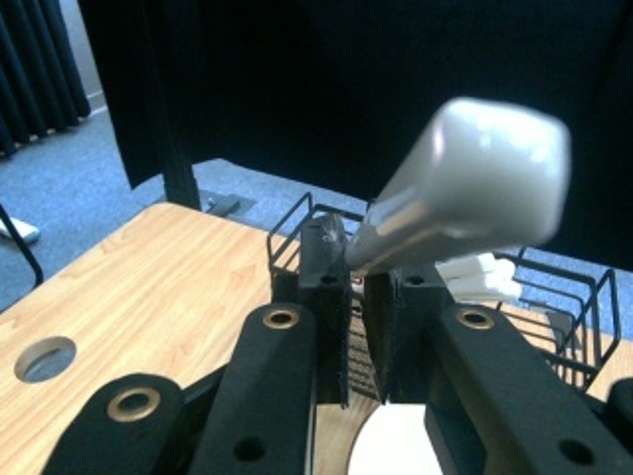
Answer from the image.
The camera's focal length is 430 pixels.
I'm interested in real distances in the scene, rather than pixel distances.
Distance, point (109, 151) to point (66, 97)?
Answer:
0.40 metres
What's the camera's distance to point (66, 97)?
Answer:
2.09 metres
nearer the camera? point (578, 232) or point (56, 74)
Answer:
point (578, 232)
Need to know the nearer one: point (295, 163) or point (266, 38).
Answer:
point (266, 38)
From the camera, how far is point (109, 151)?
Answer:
1.99 metres
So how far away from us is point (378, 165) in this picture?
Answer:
1.30 metres
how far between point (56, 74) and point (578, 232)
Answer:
2.25 metres
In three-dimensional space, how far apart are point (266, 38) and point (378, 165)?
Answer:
0.50 metres
